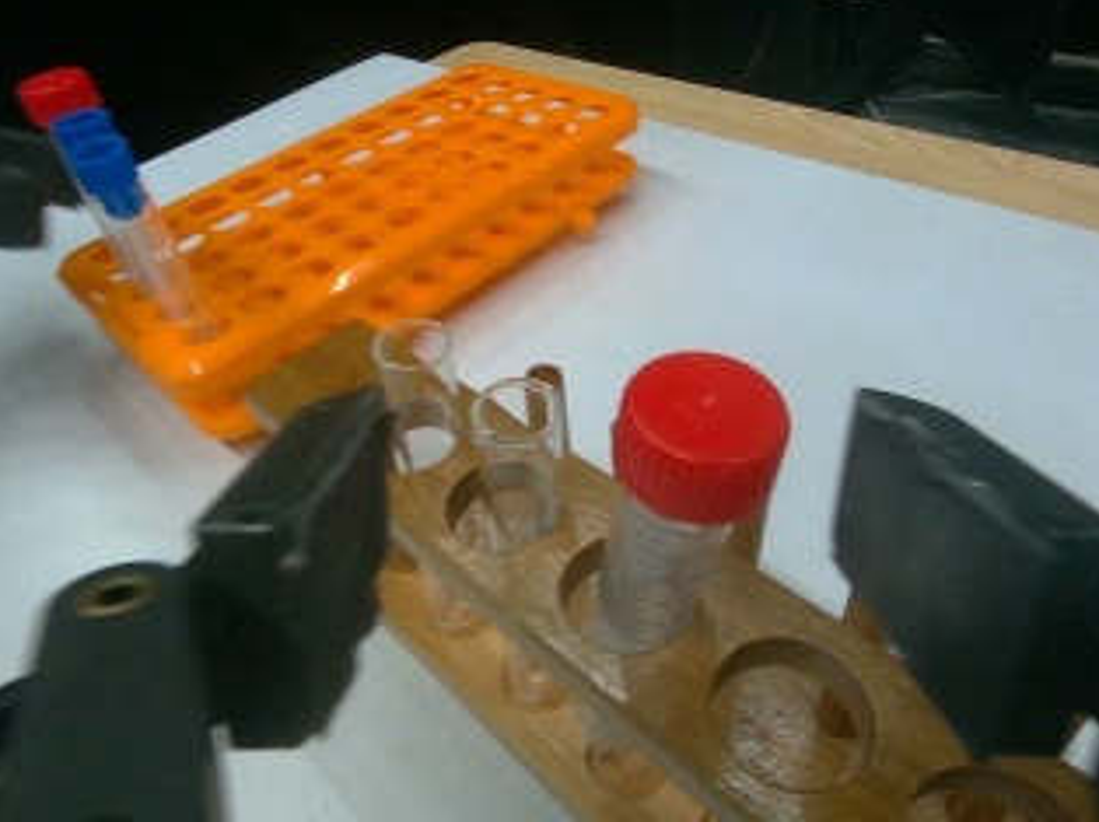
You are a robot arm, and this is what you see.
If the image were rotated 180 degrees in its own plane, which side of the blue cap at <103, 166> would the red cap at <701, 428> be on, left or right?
left
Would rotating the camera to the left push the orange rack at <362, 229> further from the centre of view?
no
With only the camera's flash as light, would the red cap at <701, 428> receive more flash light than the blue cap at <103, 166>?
yes
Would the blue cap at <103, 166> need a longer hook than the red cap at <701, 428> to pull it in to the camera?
yes
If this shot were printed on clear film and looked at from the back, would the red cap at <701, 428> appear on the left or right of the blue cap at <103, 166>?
left
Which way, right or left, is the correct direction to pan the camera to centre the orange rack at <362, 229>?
left
